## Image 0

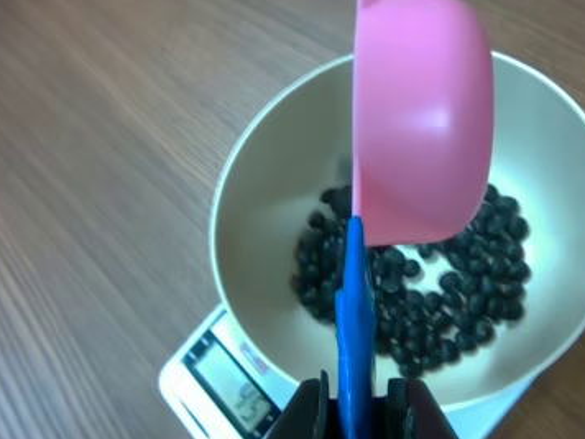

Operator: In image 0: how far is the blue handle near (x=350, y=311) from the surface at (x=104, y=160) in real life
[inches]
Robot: 14.6
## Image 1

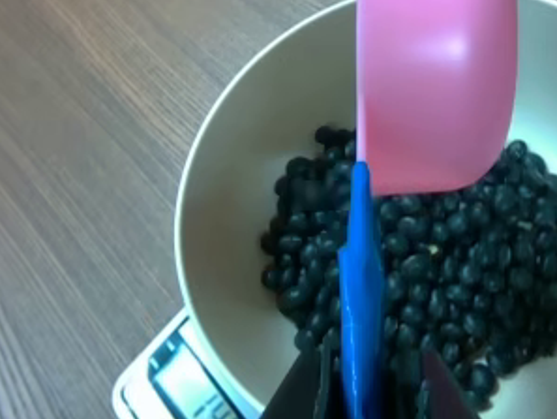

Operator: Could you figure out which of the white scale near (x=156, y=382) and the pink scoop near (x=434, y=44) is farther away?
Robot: white scale
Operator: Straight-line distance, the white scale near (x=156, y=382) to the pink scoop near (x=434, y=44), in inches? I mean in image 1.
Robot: 8.5
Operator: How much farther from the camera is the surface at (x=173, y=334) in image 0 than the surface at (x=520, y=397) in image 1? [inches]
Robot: 5.3
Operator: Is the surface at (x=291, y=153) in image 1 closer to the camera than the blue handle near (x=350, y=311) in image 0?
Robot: no
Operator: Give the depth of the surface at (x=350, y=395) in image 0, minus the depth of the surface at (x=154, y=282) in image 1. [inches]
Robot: -9.8
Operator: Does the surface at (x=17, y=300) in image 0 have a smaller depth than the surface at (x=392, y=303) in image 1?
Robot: no
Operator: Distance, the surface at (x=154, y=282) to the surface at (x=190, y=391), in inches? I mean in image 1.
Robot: 2.7
